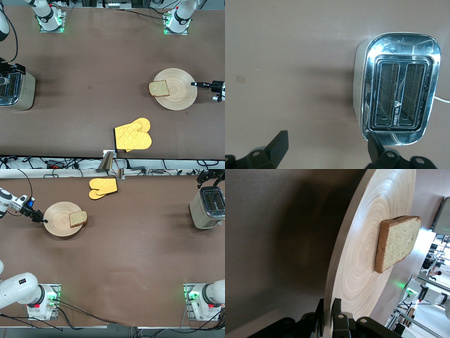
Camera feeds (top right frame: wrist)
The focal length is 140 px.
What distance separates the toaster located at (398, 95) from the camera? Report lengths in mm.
286

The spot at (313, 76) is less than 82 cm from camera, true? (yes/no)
yes

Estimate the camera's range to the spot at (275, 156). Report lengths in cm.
11.9

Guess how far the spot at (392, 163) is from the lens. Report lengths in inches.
3.7

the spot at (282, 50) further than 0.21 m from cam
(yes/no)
yes

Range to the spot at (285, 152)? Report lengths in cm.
14.1

